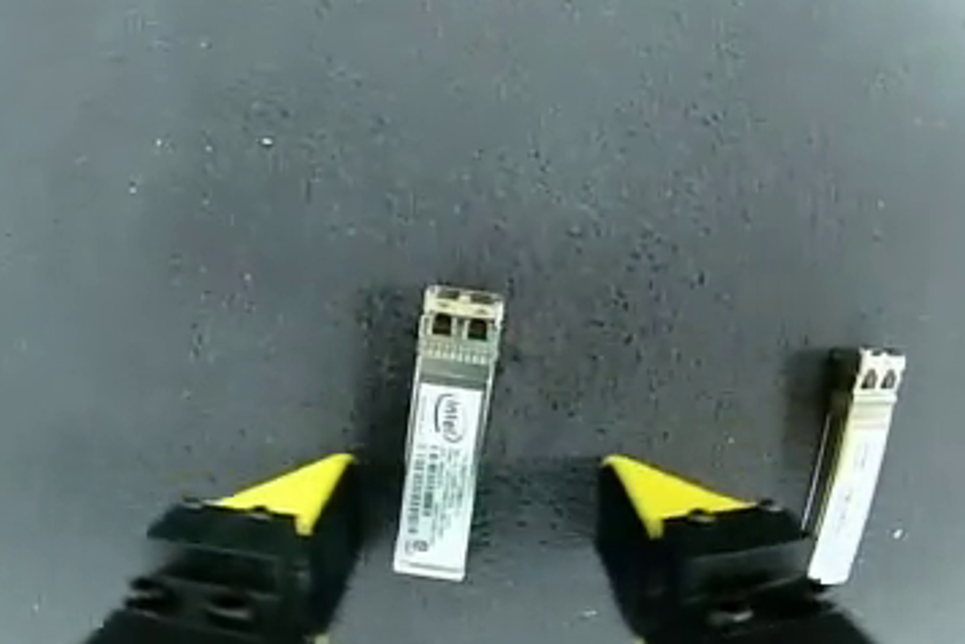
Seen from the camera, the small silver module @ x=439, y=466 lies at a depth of 9.7 centimetres.
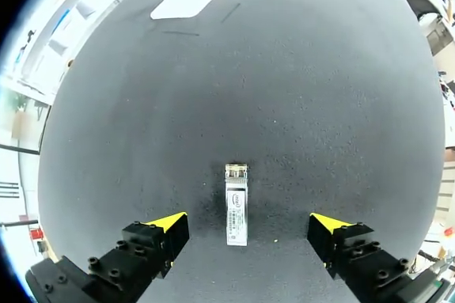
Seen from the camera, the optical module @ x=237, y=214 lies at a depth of 10.3 centimetres.
